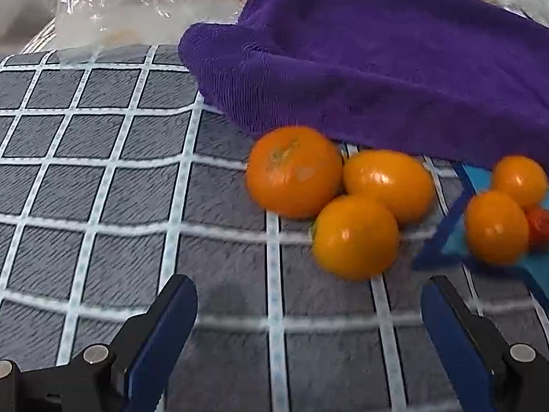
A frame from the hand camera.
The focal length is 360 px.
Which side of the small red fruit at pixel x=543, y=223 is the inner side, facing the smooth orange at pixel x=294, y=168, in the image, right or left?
left

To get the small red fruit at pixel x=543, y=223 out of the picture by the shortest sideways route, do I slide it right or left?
right

